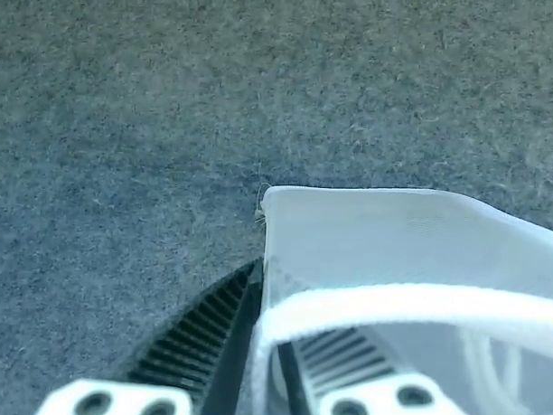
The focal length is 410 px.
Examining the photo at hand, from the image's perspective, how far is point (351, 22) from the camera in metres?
0.312

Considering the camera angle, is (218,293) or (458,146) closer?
(218,293)

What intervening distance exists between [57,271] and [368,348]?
9.96 inches

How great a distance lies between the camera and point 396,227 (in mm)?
255

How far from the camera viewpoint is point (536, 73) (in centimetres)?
29.6

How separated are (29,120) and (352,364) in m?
0.313

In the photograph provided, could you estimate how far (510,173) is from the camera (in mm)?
279

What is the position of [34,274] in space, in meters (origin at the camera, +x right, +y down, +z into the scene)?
(-0.164, 0.045, 0.278)

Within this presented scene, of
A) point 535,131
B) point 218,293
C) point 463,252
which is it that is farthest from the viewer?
point 535,131

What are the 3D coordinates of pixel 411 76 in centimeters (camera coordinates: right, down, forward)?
(9.8, -9.5, 29.9)

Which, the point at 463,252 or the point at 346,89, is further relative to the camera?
the point at 346,89

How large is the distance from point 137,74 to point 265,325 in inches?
10.41

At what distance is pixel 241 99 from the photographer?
30.1cm

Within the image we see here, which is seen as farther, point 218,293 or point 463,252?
point 463,252

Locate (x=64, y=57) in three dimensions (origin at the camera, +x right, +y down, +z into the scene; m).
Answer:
(-0.163, -0.115, 0.318)

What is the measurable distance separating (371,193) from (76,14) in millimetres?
270

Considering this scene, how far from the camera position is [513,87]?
0.963 ft

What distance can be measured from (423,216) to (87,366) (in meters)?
0.236

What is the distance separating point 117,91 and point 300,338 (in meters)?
0.273

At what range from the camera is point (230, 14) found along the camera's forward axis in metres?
0.319

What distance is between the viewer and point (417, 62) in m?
0.301

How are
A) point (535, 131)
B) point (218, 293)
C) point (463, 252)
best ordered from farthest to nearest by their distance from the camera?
point (535, 131) → point (463, 252) → point (218, 293)

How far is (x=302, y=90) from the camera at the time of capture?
0.986 ft
